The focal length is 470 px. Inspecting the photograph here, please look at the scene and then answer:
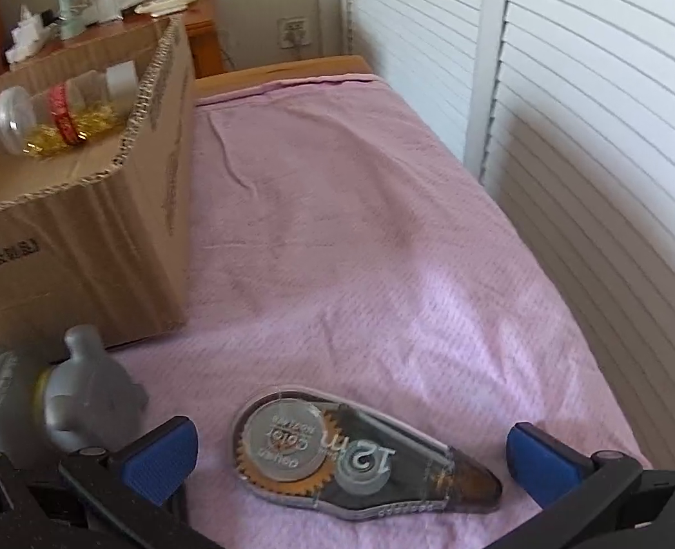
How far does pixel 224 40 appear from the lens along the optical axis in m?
1.153

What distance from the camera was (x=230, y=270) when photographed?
21.2cm

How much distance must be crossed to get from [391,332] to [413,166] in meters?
0.111

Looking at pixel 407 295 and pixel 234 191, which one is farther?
pixel 234 191

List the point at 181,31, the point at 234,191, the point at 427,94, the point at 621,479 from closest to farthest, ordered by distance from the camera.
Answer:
1. the point at 621,479
2. the point at 234,191
3. the point at 181,31
4. the point at 427,94

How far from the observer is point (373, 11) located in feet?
3.122

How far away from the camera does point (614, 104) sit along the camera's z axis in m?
0.339

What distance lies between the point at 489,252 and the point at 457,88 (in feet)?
1.857

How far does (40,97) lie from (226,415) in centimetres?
26.4

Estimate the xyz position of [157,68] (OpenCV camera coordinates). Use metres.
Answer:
(-0.084, -0.097, 0.199)

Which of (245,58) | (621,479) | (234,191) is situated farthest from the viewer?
(245,58)

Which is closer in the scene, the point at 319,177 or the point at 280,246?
the point at 280,246

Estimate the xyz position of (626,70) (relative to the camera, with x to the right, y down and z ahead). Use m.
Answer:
(0.228, -0.169, 0.311)

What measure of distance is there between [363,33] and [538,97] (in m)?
0.747

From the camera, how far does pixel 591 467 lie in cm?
8.4

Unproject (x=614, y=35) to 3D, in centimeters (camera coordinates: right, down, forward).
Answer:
(22.2, -20.0, 31.0)

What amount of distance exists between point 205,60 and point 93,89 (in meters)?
0.614

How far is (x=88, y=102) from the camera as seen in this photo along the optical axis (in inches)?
10.92

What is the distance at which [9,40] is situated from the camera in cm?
84.5

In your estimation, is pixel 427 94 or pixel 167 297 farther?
pixel 427 94

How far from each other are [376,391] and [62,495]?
0.112 m

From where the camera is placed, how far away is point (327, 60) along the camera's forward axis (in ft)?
1.289

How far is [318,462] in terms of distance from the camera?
0.139 metres
